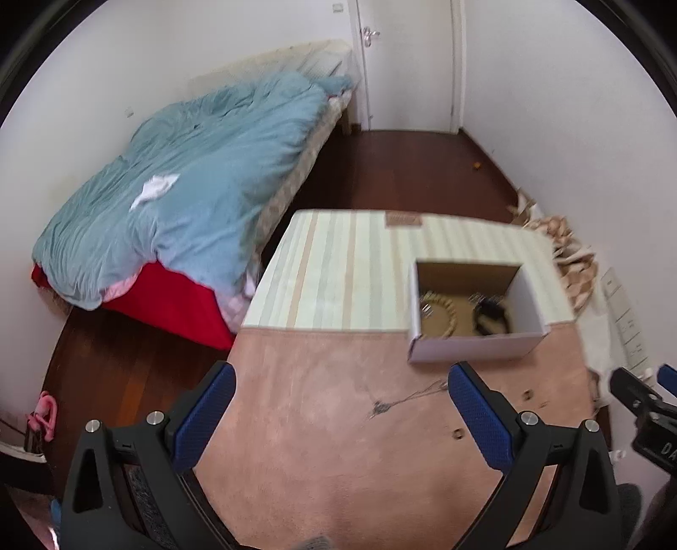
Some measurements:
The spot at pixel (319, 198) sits 141.8 centimeters from the camera.
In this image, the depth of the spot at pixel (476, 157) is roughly 167.7 centimeters.
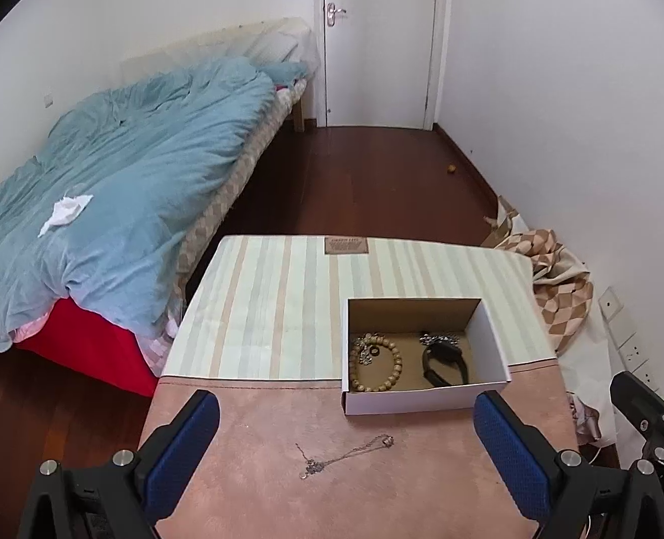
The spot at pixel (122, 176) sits 47.7 centimeters from the camera.
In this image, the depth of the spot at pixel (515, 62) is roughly 100.7 centimeters.
